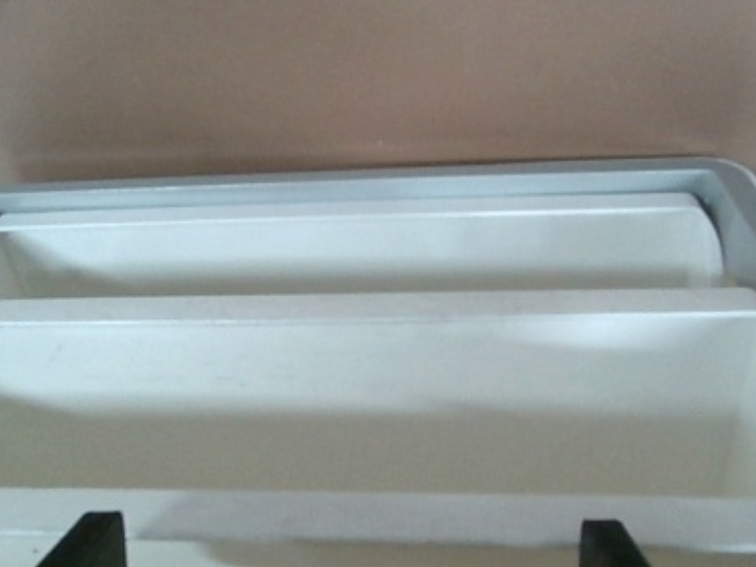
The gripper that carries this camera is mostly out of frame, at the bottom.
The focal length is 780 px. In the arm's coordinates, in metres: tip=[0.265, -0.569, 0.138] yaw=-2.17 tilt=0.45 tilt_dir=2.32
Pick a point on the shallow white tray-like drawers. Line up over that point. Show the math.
Shallow white tray-like drawers: at (338, 376)
Going straight down, the gripper lands at: (355, 558)
Error right in the picture ≈ -0.013 m
Error up in the picture ≈ 0.002 m
Picture right, in the arm's axes = (cos(yaw), sin(yaw)) = (cos(-2.17), sin(-2.17)) = (-0.564, -0.826)
Picture up, in the arm's axes = (-sin(yaw), cos(yaw)) = (0.826, -0.564)
Move = error right * picture right + error up * picture up = -0.013 * (-0.564, -0.826) + 0.002 * (0.826, -0.564) = (0.009, 0.010) m
New position = tip + move = (0.265, -0.569) + (0.009, 0.010) = (0.274, -0.559) m
Distance to move = sqrt(0.009^2 + 0.010^2) = 0.013 m
Already lined up (within 0.02 m)? 0.013 < 0.02, so yes
